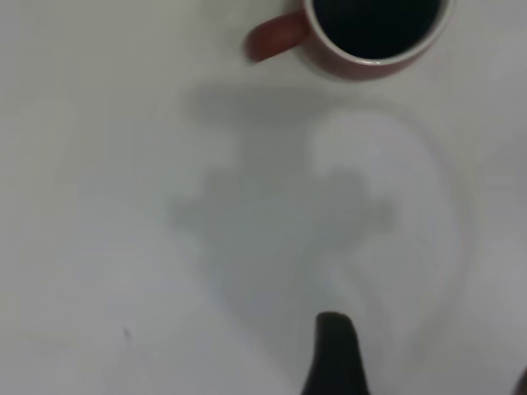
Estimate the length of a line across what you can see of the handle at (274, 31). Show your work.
Real size ~ 1.9 cm
Edge pixels: (269, 20), (283, 50)
Size in the image = sqrt((283 - 269)**2 + (50 - 20)**2) = 33 px
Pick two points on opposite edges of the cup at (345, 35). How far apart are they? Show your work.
Real size ~ 11.0 cm
Edge pixels: (248, 35), (438, 35)
Size in the image = 438 - 248 = 190 px
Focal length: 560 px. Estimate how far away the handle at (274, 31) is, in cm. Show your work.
Distance = focal length * real size / size in the image = 560 * 1.9 / 33 = 32.2 cm
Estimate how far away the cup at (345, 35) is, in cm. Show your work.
Distance = focal length * real size / size in the image = 560 * 11.0 / 190 = 32.4 cm
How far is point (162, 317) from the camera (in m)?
0.447
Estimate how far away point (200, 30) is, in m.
0.402
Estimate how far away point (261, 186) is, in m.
0.420
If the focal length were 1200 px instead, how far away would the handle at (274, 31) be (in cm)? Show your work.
Distance = focal length * real size / size in the image = 1200 * 1.9 / 33 = 69.1 cm
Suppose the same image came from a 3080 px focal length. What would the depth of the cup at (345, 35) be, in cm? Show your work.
Distance = focal length * real size / size in the image = 3080 * 11.0 / 190 = 178.3 cm
